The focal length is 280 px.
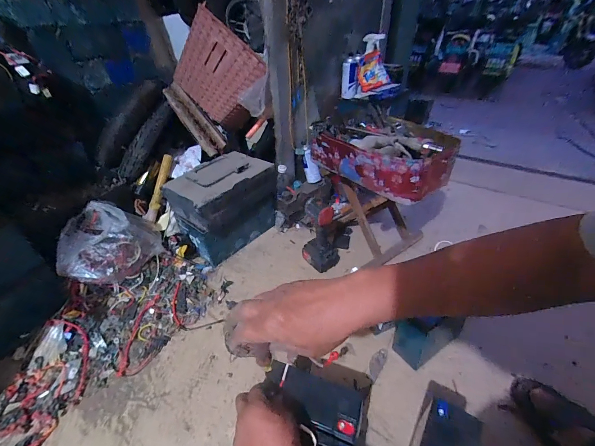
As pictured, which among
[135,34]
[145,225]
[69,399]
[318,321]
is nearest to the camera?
[318,321]

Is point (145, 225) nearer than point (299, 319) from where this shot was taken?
No

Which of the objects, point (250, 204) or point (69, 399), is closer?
point (69, 399)

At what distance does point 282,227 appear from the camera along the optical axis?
1.139 meters

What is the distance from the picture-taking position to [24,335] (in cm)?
77.0

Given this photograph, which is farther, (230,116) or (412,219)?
(412,219)

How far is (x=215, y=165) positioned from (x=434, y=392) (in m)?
0.874

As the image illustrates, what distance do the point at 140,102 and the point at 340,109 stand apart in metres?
0.780

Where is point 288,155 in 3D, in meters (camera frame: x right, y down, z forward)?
(-0.034, -0.264, 1.090)

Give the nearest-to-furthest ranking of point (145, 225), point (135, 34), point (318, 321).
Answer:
point (318, 321)
point (145, 225)
point (135, 34)

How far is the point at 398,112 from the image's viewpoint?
52.09 inches

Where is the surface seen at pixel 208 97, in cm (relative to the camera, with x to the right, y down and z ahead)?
(-31.3, -44.0, 98.1)

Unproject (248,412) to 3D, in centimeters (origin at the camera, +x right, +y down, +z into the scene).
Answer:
(-7.3, 28.4, 42.1)

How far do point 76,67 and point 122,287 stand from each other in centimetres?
76.7

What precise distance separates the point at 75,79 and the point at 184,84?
36.7 cm

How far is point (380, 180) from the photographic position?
734 millimetres

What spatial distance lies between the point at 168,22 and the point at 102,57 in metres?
0.361

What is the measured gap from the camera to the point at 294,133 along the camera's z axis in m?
1.068

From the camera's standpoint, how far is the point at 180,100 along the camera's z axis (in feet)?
3.377

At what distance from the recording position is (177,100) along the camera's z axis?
103.1 cm

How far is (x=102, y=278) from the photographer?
0.846m

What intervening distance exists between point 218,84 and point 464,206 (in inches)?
46.08

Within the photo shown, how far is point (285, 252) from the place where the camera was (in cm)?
103.5
